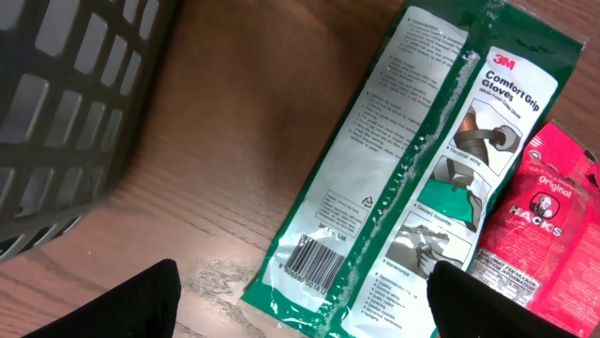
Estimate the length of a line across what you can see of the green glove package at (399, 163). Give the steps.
Physical size ≈ 12.8 cm
Edges: (336, 130), (488, 211)
Size in pixels = √((488 − 336)² + (211 − 130)²) = 172 px
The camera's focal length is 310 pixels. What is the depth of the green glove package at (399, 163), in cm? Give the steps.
Distance from the camera = focal length × physical size / size in pixels = 310 × 12.8 / 172 = 23.1 cm
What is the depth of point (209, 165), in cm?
23.7
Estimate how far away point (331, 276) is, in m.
0.224
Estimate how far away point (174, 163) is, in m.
0.236
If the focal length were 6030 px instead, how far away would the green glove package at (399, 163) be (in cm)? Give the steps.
Distance from the camera = focal length × physical size / size in pixels = 6030 × 12.8 / 172 = 448.7 cm
